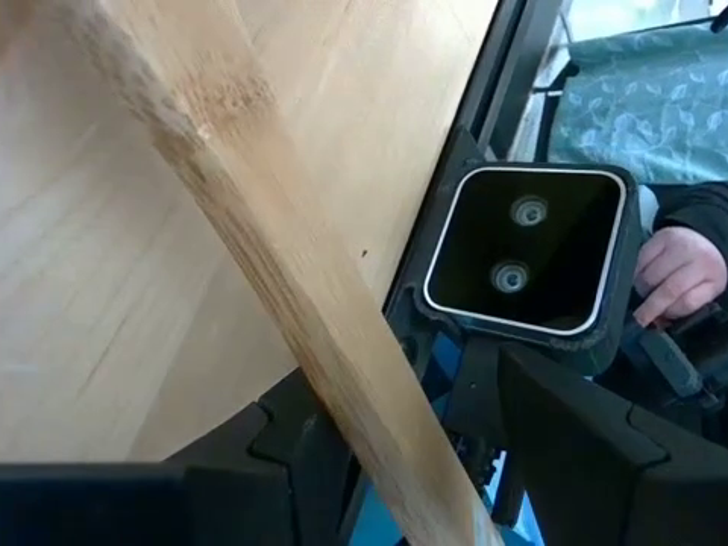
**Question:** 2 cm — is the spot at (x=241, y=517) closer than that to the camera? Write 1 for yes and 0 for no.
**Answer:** 0

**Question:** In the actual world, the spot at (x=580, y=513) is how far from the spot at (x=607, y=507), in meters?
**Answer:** Around 0.008 m, point to point.

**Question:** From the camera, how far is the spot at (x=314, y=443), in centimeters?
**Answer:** It's 6.9 cm away.

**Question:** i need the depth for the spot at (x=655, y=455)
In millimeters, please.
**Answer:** Somewhere near 56 mm.

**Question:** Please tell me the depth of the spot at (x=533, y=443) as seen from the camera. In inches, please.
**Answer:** 3.3 in.

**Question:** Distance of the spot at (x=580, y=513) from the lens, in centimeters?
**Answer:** Close to 6.8 cm.

